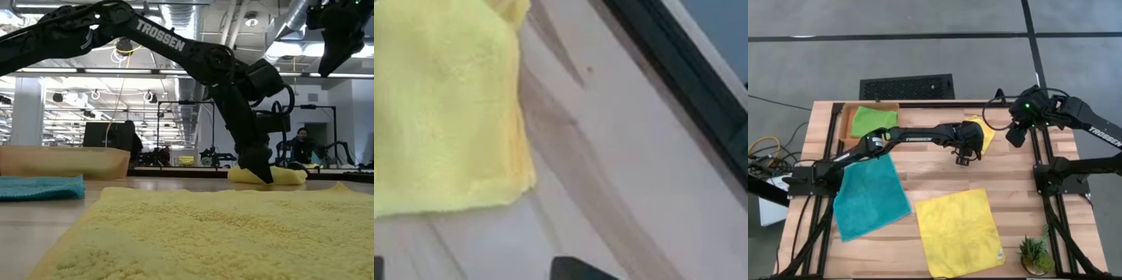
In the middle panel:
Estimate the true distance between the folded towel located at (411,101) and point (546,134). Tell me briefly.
Estimated: 87 millimeters.

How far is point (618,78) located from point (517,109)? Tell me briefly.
Looks like 73 millimeters.

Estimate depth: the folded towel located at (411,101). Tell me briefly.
Looks like 325 millimeters.

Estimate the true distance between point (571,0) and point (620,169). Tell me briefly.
About 112 millimeters.

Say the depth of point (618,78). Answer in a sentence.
That's 392 millimeters.

